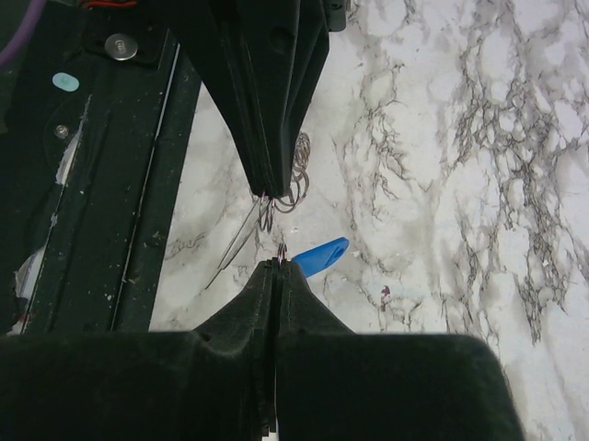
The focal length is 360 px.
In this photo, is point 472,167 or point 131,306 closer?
point 131,306

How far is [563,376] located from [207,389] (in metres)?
0.453

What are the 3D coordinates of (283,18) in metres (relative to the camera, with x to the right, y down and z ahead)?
(-0.004, -0.062, 0.109)

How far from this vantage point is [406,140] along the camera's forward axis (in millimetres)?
398

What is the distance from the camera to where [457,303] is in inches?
14.23

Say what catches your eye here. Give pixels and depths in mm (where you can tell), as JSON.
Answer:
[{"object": "thin silver key", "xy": [237, 241], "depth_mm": 331}, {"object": "coiled keyring", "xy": [295, 176]}]

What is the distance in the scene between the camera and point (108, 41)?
345 millimetres

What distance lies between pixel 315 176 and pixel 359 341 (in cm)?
33.6

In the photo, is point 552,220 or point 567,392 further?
point 552,220

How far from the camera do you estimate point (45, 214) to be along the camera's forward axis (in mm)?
300

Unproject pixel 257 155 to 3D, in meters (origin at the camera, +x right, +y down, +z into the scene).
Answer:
(-0.017, -0.029, 0.157)

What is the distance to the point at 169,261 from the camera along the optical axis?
31.3 cm

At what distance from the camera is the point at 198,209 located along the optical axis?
330 mm

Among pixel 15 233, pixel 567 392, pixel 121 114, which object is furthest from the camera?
pixel 567 392

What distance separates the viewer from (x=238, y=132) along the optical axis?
0.148m

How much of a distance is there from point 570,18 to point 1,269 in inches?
29.25

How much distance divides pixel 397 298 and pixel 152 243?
0.236 metres

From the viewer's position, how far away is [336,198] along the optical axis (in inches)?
14.26
